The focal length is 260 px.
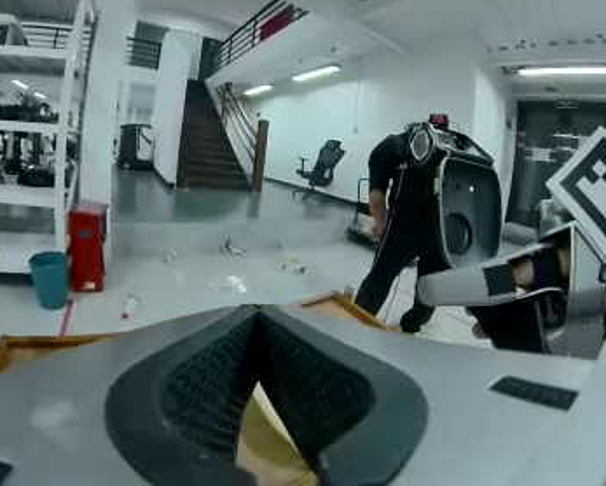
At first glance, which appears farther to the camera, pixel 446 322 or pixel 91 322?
pixel 446 322

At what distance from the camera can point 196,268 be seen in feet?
6.614

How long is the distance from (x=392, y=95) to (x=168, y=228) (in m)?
3.559

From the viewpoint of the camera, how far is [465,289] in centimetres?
19.6

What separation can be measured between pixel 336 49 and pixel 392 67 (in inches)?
38.33

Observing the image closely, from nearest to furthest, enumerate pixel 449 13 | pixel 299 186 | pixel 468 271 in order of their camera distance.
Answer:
pixel 468 271
pixel 449 13
pixel 299 186

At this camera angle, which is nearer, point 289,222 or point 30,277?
point 30,277

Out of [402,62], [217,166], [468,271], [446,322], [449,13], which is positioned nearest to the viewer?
[468,271]

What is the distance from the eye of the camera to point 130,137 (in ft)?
15.171

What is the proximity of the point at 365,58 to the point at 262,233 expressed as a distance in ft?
11.245

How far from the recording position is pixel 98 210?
4.309 ft

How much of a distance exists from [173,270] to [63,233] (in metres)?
0.860

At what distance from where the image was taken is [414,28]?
264.0cm

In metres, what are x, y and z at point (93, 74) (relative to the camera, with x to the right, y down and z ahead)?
(-1.433, -1.114, 1.219)

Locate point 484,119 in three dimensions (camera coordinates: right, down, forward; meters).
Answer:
(2.458, -1.466, 2.993)

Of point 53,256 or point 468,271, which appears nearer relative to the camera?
point 468,271

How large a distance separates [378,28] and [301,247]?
2863mm

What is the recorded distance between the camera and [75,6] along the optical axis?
819mm

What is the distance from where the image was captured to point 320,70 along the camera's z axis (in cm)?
387.6

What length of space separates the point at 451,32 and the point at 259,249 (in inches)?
141.31

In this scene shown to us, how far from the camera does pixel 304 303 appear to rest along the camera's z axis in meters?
0.566

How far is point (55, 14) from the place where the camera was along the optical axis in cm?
84.8

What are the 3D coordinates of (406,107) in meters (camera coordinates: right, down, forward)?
(1.532, -1.841, 3.403)
